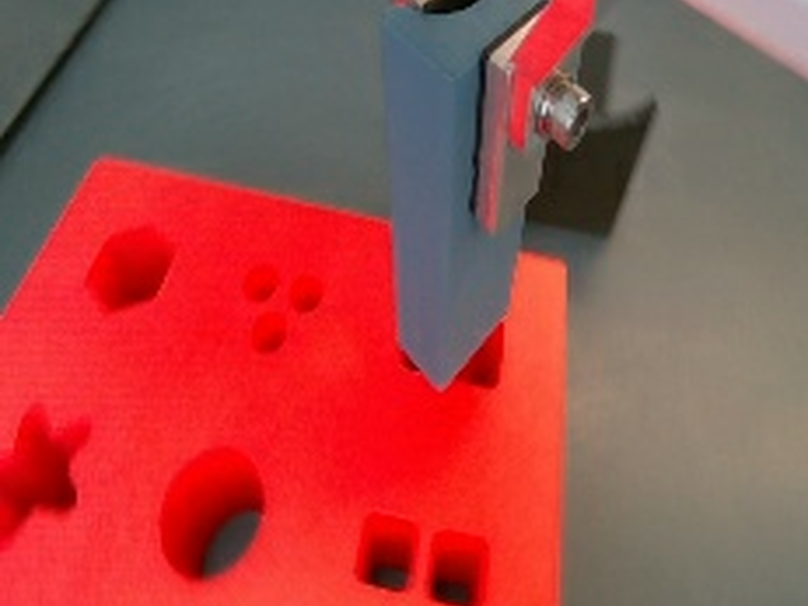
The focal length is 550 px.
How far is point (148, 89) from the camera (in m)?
0.36
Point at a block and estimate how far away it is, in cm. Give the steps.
Location: (456, 278)
Edge pixels: (429, 375), (463, 13)
Apparent span = √((463 - 429)² + (375 - 13)²) = 364 px
Physical span ≈ 9.8 cm
Distance = focal length · physical span / apparent span = 550 · 9.8 / 364 = 14.8 cm
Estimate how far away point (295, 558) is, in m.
0.19
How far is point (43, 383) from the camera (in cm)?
20.8
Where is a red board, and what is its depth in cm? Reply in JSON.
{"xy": [183, 355], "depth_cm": 21.8}
